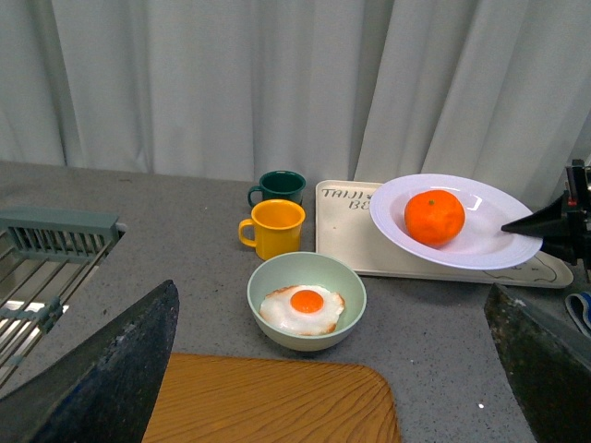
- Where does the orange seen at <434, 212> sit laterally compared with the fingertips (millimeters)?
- 176 mm right, roughly.
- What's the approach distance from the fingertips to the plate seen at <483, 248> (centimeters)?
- 32.4 cm along the approach axis.
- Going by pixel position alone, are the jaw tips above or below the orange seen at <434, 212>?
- The jaw tips appear below the orange seen at <434, 212> in the picture.
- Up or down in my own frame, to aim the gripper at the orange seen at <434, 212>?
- Move down.
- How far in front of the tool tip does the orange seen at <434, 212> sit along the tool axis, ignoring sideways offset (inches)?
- The orange seen at <434, 212>: 13.9 in.
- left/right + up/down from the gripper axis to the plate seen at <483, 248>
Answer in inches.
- Move the gripper 9.4 in right and 7.8 in down.
